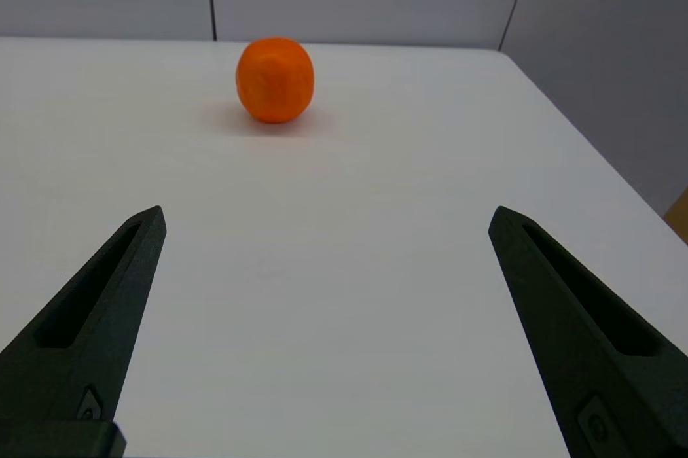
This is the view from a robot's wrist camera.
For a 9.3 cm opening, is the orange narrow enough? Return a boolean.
true
